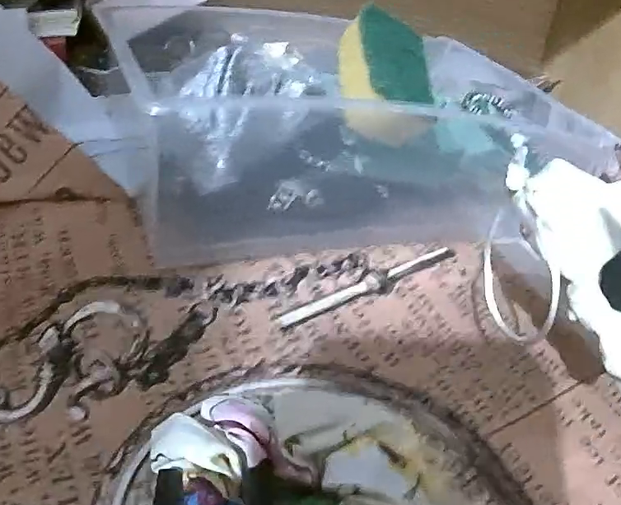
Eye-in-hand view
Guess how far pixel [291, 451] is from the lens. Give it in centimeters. 13.9cm
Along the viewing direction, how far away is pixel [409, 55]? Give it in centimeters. 21.7cm
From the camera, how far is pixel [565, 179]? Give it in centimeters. 15.5cm
